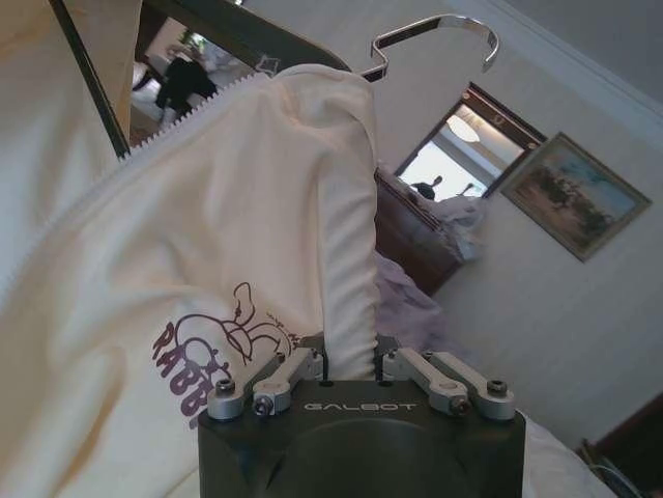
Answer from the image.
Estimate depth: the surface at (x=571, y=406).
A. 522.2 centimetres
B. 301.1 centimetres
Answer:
B. 301.1 centimetres
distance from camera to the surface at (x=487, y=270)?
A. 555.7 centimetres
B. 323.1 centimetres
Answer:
B. 323.1 centimetres
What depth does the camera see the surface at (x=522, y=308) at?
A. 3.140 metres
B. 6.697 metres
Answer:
A. 3.140 metres
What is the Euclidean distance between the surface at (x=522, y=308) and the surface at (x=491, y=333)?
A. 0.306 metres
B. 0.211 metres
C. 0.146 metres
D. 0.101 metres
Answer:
A. 0.306 metres
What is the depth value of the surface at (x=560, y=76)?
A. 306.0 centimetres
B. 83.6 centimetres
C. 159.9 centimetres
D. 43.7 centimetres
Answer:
A. 306.0 centimetres
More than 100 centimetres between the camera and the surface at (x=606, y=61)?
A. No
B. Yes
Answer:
B. Yes
